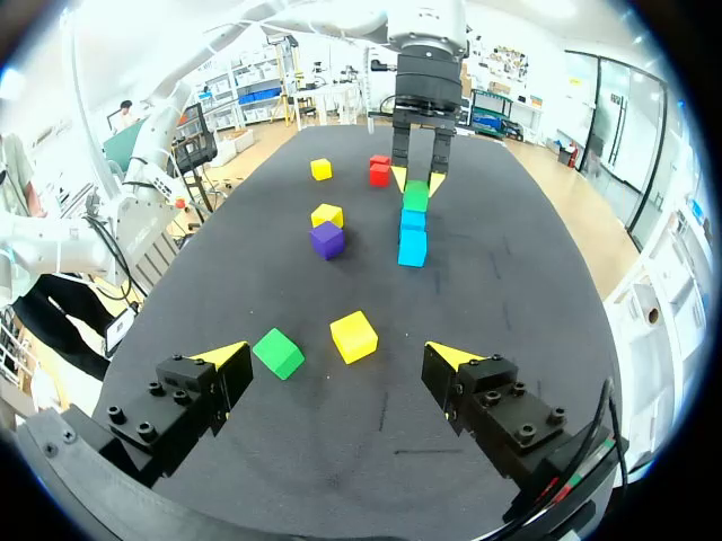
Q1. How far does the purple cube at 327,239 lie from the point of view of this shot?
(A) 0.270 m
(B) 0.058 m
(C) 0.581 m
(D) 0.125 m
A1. (A) 0.270 m

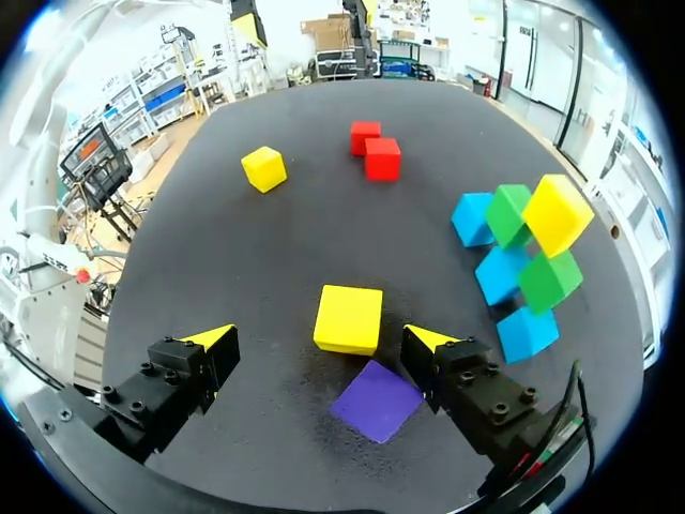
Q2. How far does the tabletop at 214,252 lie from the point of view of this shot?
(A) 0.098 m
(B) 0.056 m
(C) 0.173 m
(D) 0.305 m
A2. (C) 0.173 m

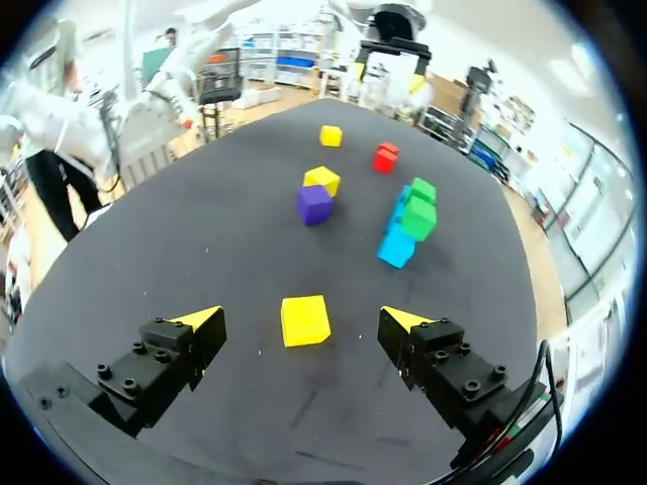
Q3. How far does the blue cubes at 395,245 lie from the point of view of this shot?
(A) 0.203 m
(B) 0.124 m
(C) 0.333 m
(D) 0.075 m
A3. (A) 0.203 m

